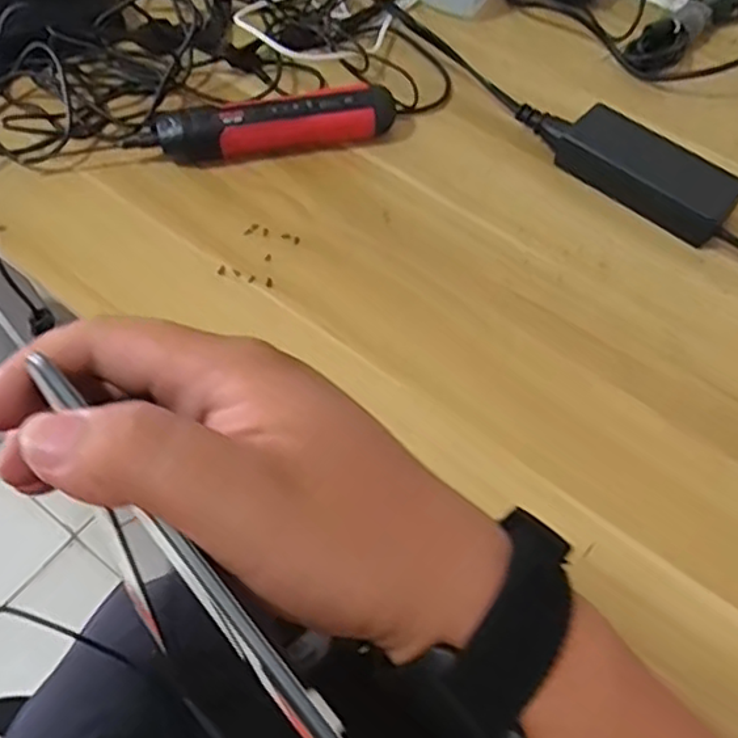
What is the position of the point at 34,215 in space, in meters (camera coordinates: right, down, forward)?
(-0.244, -0.112, 0.542)

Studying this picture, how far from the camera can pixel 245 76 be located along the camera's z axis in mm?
608

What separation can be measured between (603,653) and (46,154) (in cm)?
52.4

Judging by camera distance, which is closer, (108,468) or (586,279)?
(108,468)

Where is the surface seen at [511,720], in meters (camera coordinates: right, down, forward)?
(0.037, 0.090, 0.188)

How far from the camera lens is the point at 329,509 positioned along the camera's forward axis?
0.176 meters

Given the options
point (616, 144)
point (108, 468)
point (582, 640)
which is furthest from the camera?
point (616, 144)

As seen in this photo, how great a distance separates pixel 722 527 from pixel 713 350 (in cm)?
11.6

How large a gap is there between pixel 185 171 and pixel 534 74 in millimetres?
285

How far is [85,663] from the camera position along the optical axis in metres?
0.520

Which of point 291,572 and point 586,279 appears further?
point 586,279

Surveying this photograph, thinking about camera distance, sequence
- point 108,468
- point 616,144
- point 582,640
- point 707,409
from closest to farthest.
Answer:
point 108,468 < point 582,640 < point 707,409 < point 616,144

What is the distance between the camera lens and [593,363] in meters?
0.483

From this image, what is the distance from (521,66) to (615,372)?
275 millimetres

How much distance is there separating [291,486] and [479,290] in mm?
356

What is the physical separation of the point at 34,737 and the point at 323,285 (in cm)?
35.6

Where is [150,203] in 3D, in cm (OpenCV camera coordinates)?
(-15.9, -12.0, 54.0)

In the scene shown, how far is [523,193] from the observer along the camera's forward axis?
541mm

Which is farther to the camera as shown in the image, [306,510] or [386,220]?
[386,220]

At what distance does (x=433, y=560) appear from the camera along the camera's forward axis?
0.189 metres

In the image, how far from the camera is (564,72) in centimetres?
60.0

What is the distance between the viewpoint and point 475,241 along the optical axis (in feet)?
1.719

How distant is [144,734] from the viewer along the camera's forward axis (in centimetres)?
46.4
